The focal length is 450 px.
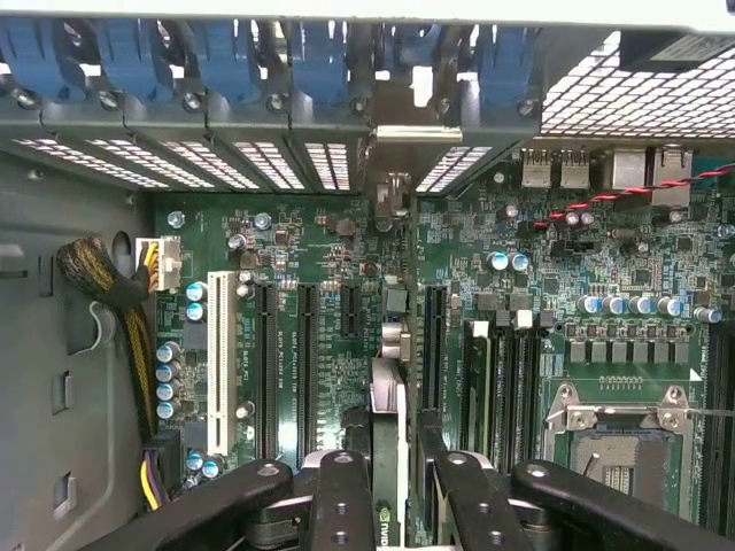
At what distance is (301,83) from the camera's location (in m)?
0.101

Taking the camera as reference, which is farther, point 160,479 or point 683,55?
point 160,479

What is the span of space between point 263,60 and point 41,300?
11.4 cm

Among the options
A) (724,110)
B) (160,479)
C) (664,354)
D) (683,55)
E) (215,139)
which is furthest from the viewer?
(664,354)

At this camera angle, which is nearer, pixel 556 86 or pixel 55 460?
pixel 556 86

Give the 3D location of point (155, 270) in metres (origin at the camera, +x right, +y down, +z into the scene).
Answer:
(-0.091, -0.005, 0.195)

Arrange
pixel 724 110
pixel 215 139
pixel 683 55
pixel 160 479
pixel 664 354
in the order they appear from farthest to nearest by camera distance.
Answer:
pixel 664 354 > pixel 160 479 > pixel 724 110 > pixel 215 139 > pixel 683 55

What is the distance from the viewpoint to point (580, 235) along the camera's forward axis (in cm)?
22.1

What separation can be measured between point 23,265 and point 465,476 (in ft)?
0.481

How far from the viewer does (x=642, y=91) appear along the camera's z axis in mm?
134

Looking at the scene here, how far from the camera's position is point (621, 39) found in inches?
3.58

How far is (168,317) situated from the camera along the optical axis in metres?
0.219

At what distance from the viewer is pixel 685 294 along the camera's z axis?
224mm

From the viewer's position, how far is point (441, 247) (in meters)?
0.221

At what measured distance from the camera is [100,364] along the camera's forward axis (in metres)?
0.187

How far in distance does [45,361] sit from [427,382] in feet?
0.513

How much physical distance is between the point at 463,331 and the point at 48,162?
7.09 inches

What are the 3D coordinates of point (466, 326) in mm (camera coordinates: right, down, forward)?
(48, 22, 218)

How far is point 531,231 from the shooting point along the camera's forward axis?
20.5 centimetres

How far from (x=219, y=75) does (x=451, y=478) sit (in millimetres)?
101

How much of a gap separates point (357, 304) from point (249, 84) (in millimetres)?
129

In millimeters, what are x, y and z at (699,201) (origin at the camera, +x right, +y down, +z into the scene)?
(166, -40, 222)

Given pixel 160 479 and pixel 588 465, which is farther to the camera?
pixel 588 465
